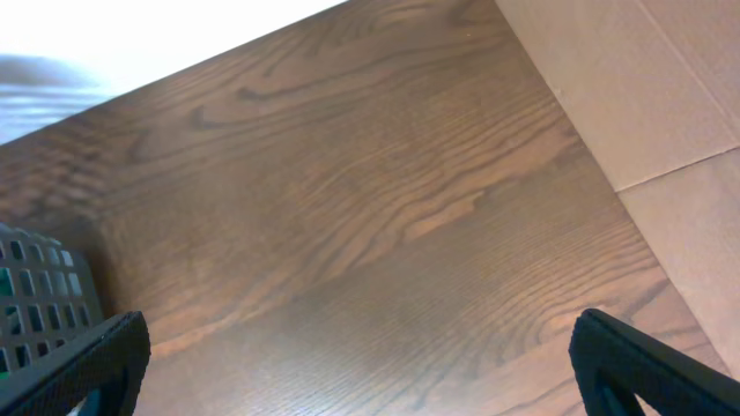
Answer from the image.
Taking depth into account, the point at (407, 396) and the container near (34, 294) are 0.401 m apart.
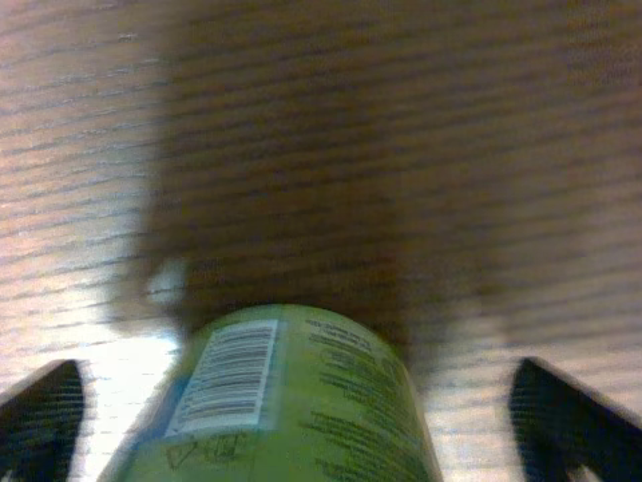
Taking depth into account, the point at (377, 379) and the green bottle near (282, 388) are 0.023 m apart.
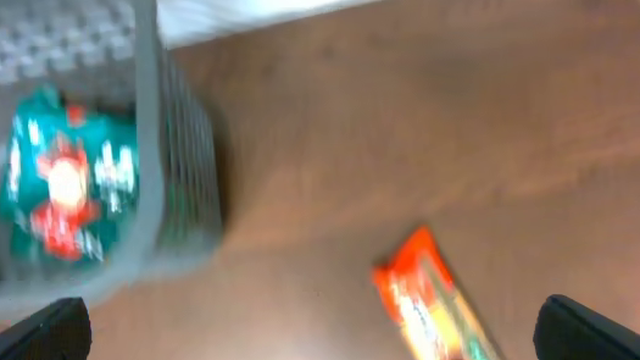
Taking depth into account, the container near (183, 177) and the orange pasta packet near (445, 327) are 0.332 m apart.
